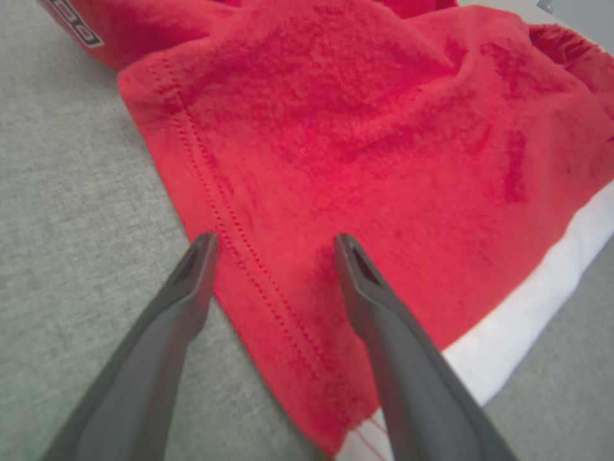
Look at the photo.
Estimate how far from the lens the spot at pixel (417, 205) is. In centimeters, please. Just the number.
12.9
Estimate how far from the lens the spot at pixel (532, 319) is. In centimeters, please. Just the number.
12.4
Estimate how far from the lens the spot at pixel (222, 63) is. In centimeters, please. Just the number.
10.6
